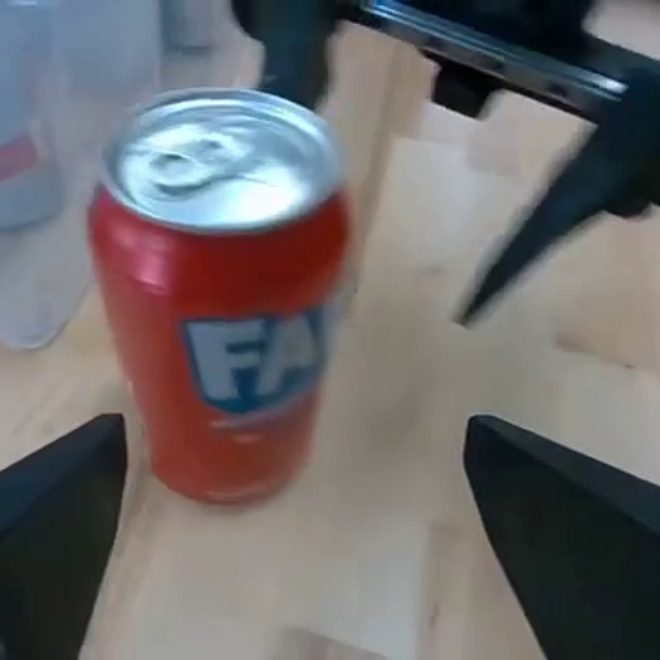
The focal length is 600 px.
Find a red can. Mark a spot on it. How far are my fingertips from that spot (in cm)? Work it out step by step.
Where the fingertips would meet: pixel (300, 440), depth ≈ 11.0 cm
Red can: pixel (217, 211), depth ≈ 12.3 cm
Ahead = object depth - fingertip depth = 12.3 - 11.0 = 1.3 cm
Right of the fingertips ≈ -1.6 cm
Down from the fingertips ≈ -4.5 cm
Total distance = sqrt(ahead^2 + right^2 + down^2) = sqrt(1.3^2 + (-1.6)^2 + (-4.5)^2) = 4.9 cm
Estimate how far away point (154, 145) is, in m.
0.136
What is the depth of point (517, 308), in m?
0.269
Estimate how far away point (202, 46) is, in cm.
42.2
